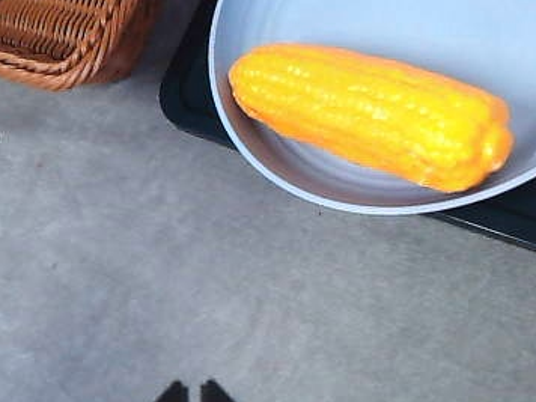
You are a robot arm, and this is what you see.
[request] Can you tell me if the corn is narrow enough for a gripper that opens to 8 cm?
[A] Yes
[B] No
[reply] A
[request] If we moved the corn instead of the camera, which way sideways would it need to go to be horizontally centred in the photo?
[A] right
[B] left
[reply] B
